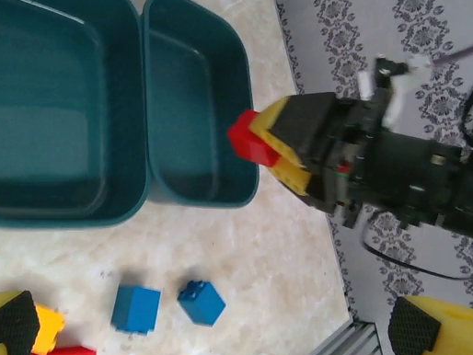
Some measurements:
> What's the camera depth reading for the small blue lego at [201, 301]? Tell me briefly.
Somewhere near 40 centimeters.
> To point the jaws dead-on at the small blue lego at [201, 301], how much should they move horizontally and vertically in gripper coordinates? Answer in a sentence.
It's 1 centimeter to the left and 22 centimeters down in the gripper's frame.
